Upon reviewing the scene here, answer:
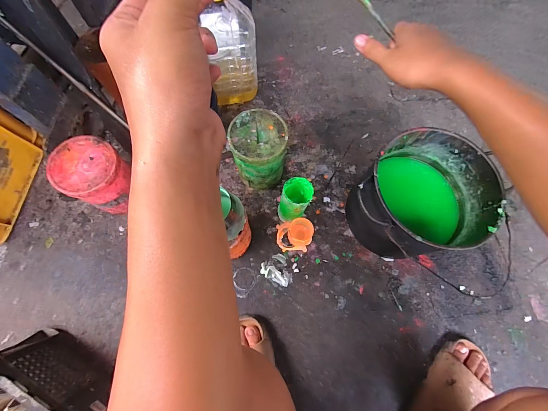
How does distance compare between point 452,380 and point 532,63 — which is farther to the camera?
point 532,63

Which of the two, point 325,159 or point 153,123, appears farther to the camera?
point 325,159

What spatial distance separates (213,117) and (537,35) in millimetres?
1325

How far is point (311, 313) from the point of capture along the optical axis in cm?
63.1

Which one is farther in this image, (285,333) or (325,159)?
(325,159)

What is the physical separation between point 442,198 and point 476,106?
41.3cm

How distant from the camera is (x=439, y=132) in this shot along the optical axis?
21.92 inches

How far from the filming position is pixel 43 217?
67.0 cm

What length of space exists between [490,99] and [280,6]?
0.936 metres

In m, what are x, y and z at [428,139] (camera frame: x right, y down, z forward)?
(0.338, -0.146, 0.570)

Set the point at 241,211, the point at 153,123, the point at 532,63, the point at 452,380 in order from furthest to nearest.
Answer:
the point at 532,63, the point at 452,380, the point at 241,211, the point at 153,123

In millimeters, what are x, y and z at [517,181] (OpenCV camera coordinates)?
(239, -23, 255)

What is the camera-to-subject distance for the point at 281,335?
0.628m

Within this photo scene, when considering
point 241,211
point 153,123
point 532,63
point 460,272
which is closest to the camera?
point 153,123

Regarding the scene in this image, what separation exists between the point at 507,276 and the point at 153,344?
33.10 inches

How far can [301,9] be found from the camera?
3.086 ft

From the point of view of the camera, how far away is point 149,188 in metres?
0.147

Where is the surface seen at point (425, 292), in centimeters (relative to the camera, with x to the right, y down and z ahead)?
(37.8, 21.8, 64.9)

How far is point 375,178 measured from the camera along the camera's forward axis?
50.9cm

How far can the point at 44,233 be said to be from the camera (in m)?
0.656

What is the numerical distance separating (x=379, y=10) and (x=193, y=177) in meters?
1.150

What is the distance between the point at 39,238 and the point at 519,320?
1200mm

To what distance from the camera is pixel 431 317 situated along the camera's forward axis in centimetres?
63.2
